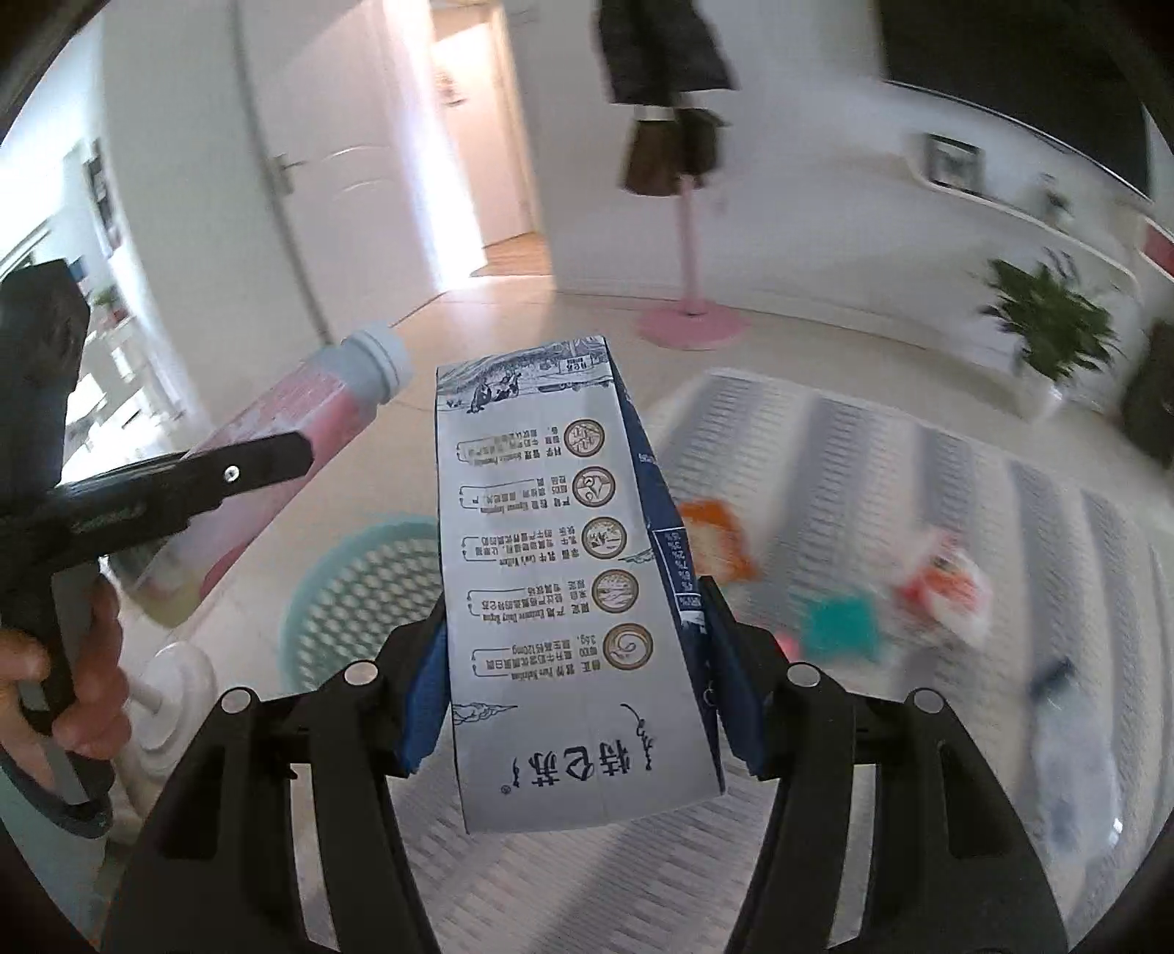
The span of the carton from edge to edge is 6 cm.
The carton appears at a camera distance of 10 cm.
